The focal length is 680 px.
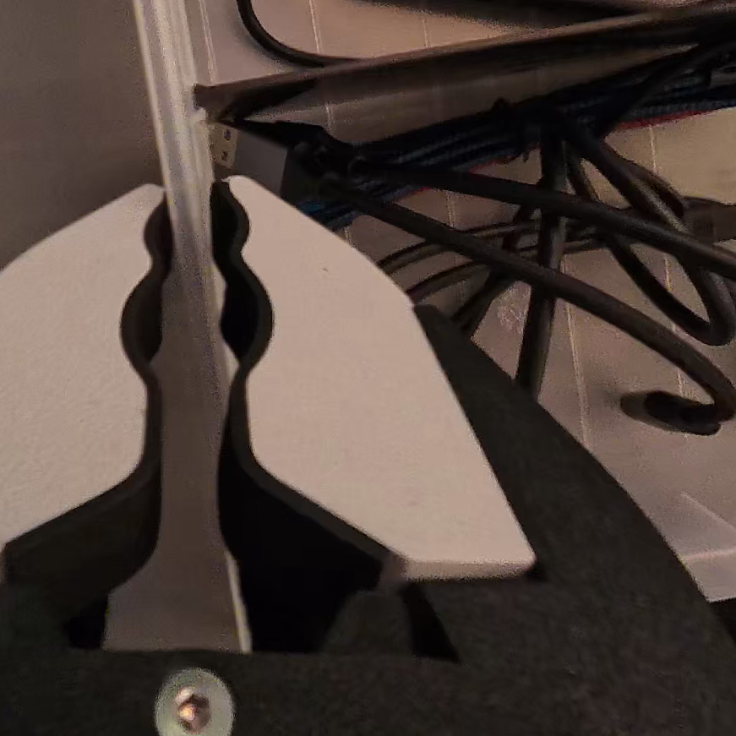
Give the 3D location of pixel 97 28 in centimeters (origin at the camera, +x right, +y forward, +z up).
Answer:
(-8.1, 18.1, 10.3)

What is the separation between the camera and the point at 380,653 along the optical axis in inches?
2.50

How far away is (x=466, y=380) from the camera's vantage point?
0.297ft

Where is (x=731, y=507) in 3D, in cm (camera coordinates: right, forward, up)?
(11.4, 27.5, -4.1)

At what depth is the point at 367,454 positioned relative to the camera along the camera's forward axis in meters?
0.079

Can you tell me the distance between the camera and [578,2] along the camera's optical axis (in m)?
0.210

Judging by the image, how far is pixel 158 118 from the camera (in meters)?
0.112

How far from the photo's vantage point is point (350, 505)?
0.242ft

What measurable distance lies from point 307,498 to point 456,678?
2.0 cm

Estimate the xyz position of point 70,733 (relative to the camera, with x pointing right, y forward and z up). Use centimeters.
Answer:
(-2.1, 5.0, -2.5)

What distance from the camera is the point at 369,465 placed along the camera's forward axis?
7.8 cm

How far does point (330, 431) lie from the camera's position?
0.080 meters

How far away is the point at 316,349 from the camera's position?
0.294 feet

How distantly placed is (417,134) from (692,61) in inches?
2.91
